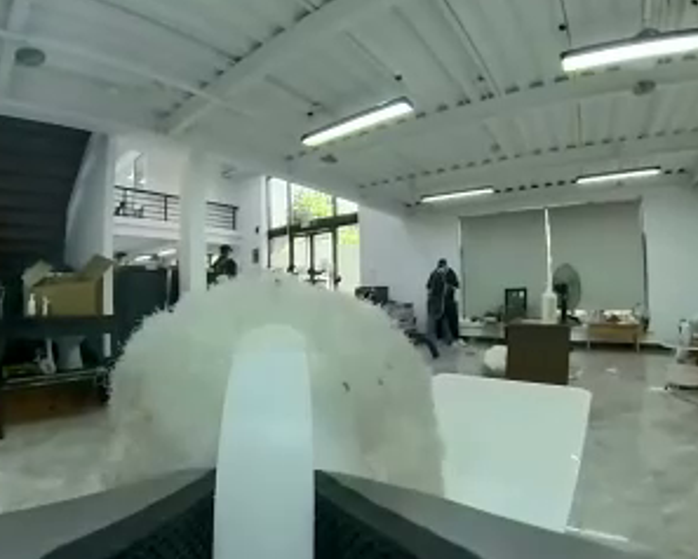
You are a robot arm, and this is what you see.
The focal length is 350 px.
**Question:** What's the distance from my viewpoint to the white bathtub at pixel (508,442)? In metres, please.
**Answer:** 1.013 metres

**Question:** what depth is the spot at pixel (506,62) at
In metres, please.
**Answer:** 2.862 metres

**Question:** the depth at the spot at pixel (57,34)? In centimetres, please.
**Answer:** 177.5 centimetres

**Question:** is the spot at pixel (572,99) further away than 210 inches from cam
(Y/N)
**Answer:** N

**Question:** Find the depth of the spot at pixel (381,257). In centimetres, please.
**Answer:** 661.8 centimetres

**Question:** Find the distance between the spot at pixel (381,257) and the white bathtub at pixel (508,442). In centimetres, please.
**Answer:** 567.6 centimetres

